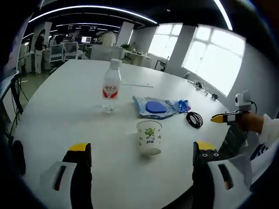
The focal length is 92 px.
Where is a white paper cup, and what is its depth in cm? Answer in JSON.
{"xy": [148, 138], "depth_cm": 20.5}
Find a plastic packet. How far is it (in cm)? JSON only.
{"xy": [154, 107], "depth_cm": 40.1}
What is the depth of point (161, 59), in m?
3.469
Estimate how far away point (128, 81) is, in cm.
58.4
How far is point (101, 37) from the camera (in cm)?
198.9
